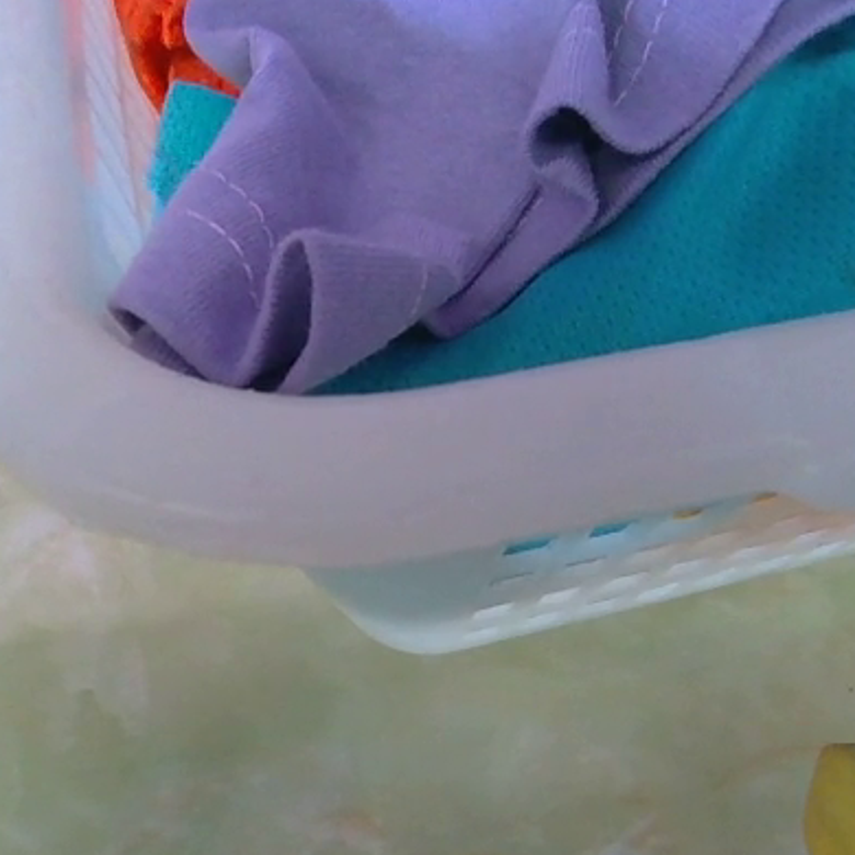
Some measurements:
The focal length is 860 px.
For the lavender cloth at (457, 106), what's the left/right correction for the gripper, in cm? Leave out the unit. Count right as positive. 0.9
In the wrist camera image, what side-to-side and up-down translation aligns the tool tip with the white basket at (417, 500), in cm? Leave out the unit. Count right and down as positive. [0.2, -4.2]
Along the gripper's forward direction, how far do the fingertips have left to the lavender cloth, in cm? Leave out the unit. 4.2
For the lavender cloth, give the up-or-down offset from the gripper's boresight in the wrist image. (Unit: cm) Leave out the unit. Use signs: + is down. -6.8
